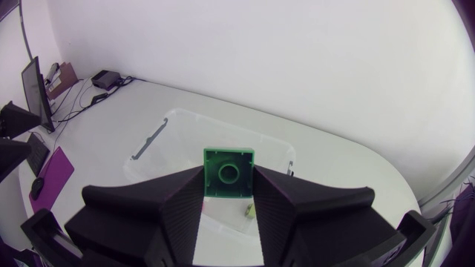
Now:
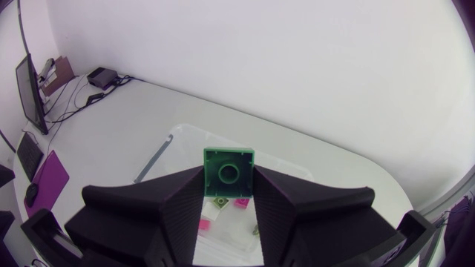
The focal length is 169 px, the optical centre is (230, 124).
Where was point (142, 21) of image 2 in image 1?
[141, 24]
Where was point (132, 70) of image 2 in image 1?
[134, 71]
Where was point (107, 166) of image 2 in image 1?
[110, 157]
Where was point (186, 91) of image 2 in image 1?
[185, 88]
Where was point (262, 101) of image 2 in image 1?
[255, 93]
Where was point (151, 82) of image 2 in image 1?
[152, 82]
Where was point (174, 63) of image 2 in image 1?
[172, 62]
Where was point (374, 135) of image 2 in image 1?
[368, 121]
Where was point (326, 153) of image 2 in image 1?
[320, 141]
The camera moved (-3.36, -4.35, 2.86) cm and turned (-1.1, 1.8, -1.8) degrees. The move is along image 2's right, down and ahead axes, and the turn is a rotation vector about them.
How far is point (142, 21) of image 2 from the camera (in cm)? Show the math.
Match in image 1: (141, 24)
Lens distortion: too large to triangulate
Estimated depth: about 51.3 cm
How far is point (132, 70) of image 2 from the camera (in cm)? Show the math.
Match in image 1: (134, 71)
Lens distortion: too large to triangulate
Estimated depth: about 74.6 cm
